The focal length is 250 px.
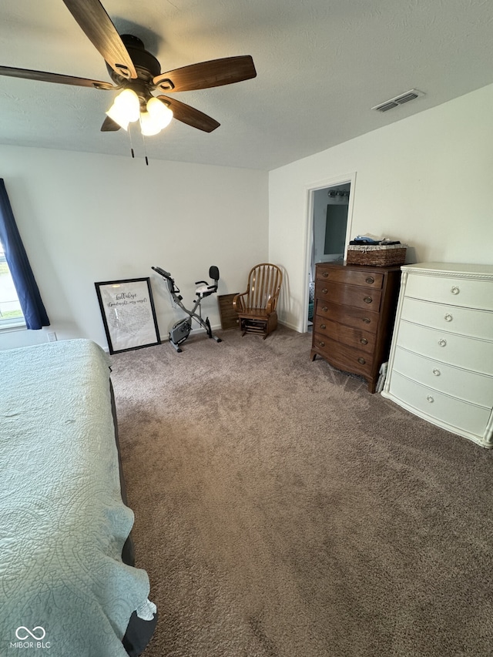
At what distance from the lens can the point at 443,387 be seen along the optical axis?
1.89m

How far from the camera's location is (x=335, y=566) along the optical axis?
1.16m

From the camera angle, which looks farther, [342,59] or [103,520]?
[342,59]

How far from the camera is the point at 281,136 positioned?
2.50 m

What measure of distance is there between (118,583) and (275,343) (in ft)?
9.63

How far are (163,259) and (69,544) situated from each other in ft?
10.7

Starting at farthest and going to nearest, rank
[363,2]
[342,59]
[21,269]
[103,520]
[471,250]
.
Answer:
[21,269] → [471,250] → [342,59] → [363,2] → [103,520]

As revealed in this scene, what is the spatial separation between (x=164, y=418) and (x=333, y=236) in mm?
3910

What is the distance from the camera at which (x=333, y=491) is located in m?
1.49

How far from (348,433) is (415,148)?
7.96ft

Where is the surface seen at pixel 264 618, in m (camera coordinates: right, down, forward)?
(0.07, 1.15, 1.01)

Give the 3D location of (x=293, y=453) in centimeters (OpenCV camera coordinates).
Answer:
(32, 86, 176)

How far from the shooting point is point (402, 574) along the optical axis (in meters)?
1.13

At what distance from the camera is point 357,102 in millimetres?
1884

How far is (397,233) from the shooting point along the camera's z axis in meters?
2.44

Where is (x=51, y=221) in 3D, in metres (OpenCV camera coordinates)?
(-2.15, -1.18, 2.80)

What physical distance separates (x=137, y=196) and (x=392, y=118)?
109 inches

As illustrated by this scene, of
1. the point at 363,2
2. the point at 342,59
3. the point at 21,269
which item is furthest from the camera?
the point at 21,269

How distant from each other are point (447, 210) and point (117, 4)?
2.42 meters

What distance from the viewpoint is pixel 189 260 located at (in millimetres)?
3635

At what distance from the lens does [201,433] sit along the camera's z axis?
197cm

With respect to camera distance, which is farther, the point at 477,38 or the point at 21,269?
the point at 21,269

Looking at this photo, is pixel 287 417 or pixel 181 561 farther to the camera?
pixel 287 417
